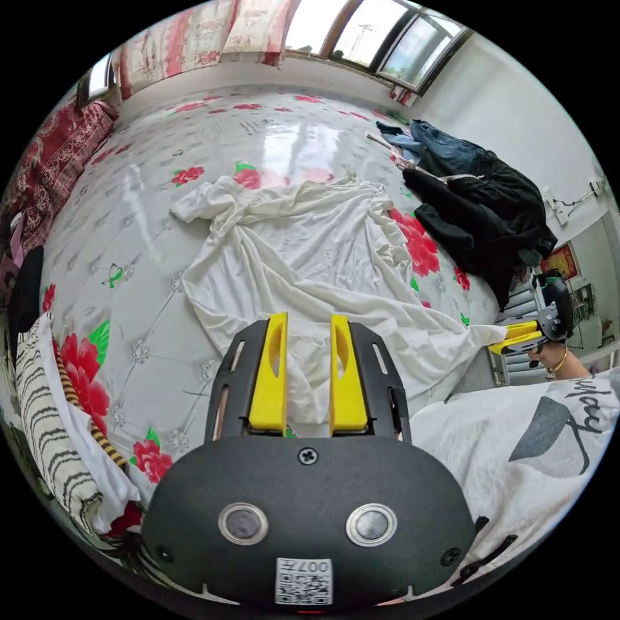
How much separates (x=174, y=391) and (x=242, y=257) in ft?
0.675

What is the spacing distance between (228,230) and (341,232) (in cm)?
19.0

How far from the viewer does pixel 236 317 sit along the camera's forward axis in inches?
8.73

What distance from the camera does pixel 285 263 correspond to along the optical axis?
25.6 cm

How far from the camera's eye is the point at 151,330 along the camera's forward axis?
18.6cm

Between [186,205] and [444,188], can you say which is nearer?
[186,205]

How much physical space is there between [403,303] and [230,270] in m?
0.281

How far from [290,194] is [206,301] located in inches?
9.53

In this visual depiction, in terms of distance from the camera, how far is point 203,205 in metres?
0.227

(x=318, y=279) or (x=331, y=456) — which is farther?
(x=318, y=279)

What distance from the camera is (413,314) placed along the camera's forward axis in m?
0.287

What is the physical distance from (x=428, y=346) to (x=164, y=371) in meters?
0.404

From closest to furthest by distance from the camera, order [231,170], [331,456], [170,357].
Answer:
[331,456] → [170,357] → [231,170]

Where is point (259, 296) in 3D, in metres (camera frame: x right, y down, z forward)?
(-0.071, -0.027, 0.238)

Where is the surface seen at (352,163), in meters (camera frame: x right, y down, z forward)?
(0.116, -0.435, 0.405)

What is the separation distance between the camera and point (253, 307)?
0.761 ft

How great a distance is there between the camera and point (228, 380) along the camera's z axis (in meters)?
0.073

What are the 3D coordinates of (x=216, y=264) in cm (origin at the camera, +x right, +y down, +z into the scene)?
(-13.7, -7.4, 23.4)

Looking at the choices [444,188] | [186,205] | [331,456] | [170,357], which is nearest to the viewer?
[331,456]

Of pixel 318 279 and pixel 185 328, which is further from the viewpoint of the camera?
pixel 318 279

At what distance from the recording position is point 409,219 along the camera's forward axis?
37.7 cm

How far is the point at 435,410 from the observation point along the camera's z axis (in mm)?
242

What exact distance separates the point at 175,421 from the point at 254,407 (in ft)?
0.666
